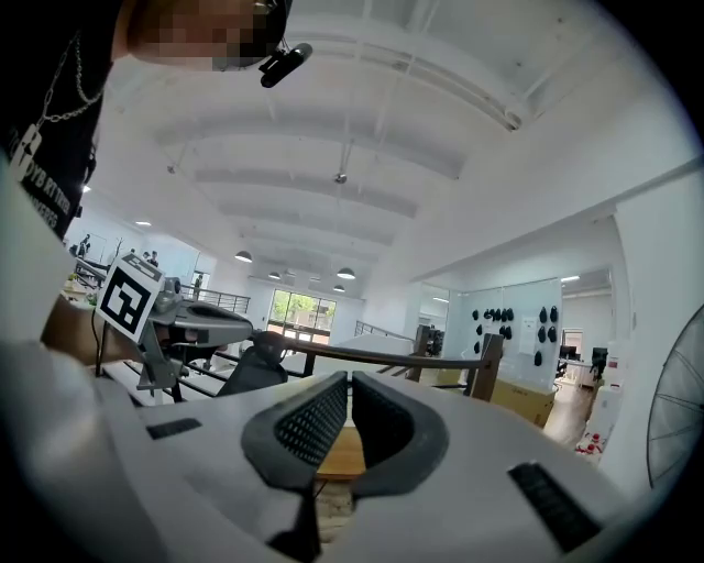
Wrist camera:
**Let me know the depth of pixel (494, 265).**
119.8 inches.

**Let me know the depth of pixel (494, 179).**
52.2 inches.

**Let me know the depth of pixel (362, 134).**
70.3 inches.

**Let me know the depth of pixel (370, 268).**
235.3 inches.

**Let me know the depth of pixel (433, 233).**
100.8 inches.

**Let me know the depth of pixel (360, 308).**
228.2 inches.

